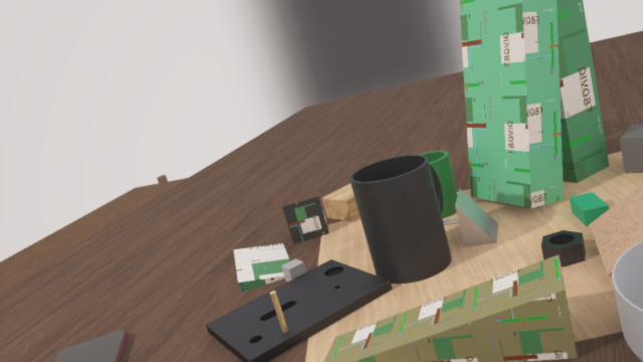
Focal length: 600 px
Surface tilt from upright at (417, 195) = 0°
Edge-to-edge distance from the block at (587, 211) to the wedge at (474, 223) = 7 centimetres
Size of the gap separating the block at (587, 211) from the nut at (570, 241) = 4 centimetres
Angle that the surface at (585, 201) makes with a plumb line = 90°
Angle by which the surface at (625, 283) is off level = 88°
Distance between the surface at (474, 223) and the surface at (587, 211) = 10 centimetres
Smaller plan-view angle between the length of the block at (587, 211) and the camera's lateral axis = 85°
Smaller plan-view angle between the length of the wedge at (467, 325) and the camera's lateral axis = 17°
